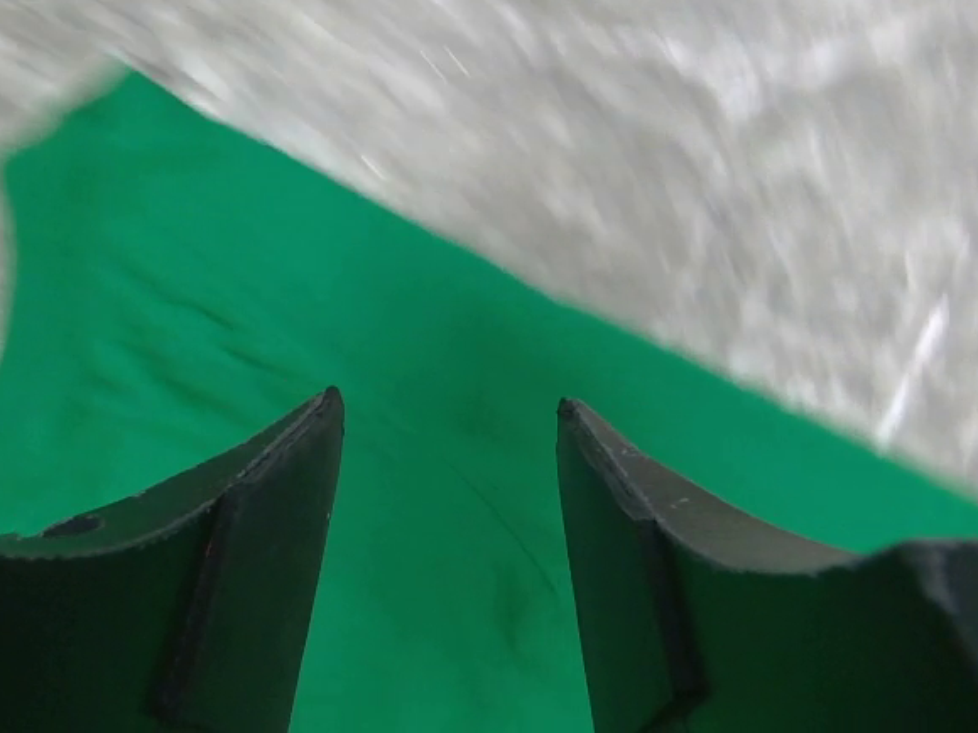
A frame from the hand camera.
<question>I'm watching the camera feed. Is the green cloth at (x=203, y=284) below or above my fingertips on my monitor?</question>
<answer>Above</answer>
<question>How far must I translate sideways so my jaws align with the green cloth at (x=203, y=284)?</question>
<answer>9.4 centimetres left</answer>
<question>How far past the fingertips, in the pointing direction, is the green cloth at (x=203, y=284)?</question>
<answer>Approximately 8.4 centimetres</answer>
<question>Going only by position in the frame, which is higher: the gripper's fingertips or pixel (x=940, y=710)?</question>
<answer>The gripper's fingertips</answer>
